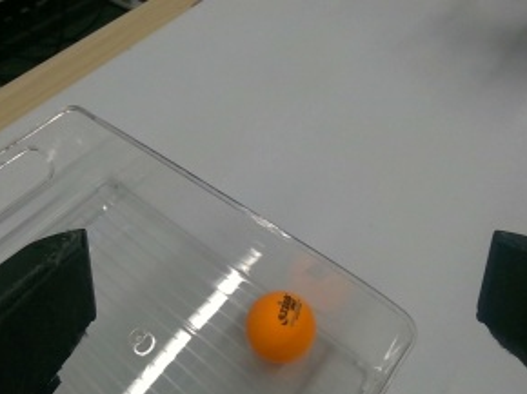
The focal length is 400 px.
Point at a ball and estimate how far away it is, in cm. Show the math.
Position in the image: (280, 325)
Edge pixels: (280, 291), (280, 364)
Span in pixels = 364 − 291 = 73 px
Real span ≈ 3.9 cm
Depth = focal length × real span / span in pixels = 400 × 3.9 / 73 = 21.4 cm
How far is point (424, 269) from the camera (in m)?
0.275
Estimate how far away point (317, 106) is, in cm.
37.9
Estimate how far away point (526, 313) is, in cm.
7.7
